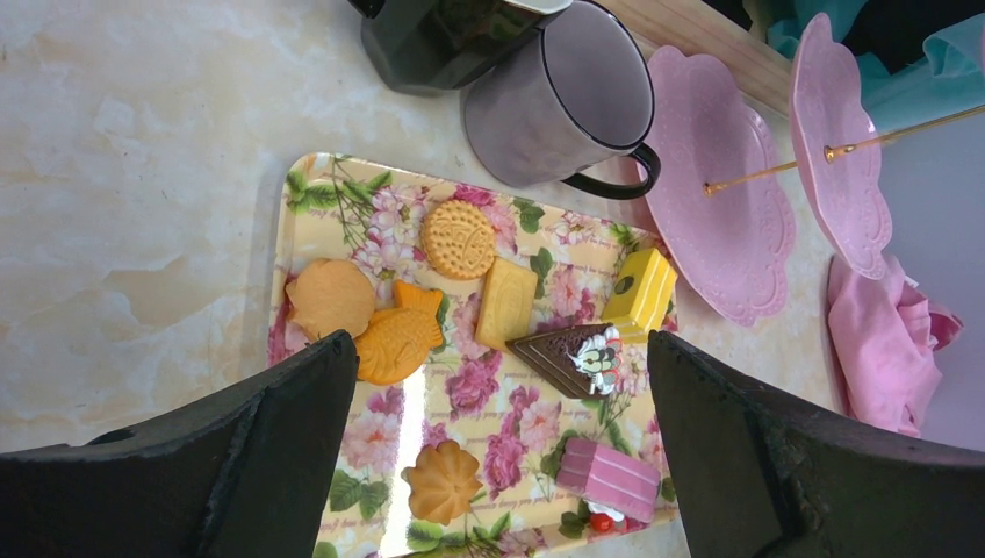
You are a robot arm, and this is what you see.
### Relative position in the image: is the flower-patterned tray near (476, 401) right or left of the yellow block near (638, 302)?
left

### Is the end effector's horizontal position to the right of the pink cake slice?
No

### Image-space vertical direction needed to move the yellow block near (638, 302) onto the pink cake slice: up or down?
down

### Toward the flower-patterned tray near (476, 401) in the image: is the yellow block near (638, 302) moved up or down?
down

